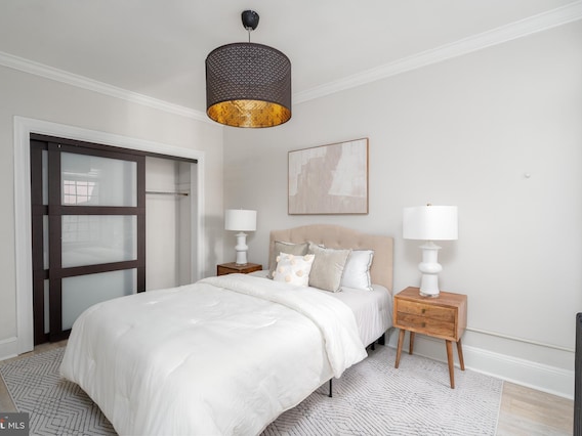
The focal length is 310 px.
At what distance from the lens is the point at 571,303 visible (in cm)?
226

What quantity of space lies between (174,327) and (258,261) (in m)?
2.51

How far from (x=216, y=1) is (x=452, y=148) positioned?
2.18m

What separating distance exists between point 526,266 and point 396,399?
4.63ft

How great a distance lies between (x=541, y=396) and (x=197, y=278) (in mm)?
3816

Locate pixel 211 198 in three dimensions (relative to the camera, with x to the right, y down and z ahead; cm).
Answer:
(-116, -29, 451)

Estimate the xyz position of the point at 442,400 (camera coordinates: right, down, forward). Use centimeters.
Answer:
(105, 127, 219)

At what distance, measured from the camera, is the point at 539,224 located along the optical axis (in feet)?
7.73

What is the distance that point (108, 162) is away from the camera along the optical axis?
11.7 feet

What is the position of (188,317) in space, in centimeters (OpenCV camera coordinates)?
(-64, 62, 191)

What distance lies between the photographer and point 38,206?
119 inches

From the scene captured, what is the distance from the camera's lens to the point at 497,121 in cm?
251

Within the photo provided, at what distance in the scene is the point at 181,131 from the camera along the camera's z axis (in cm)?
417

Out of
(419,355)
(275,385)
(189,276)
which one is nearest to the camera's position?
(275,385)

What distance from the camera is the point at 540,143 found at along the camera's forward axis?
2.35 metres

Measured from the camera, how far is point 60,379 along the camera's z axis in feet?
7.95

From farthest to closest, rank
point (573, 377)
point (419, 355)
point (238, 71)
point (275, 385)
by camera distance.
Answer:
point (419, 355) → point (573, 377) → point (238, 71) → point (275, 385)

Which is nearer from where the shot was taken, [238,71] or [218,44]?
[238,71]

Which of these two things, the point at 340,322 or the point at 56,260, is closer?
the point at 340,322

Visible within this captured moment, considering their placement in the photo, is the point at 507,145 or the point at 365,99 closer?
the point at 507,145

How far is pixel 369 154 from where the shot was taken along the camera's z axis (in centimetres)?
319

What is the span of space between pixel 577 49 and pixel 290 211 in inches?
110

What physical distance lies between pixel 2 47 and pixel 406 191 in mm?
3794
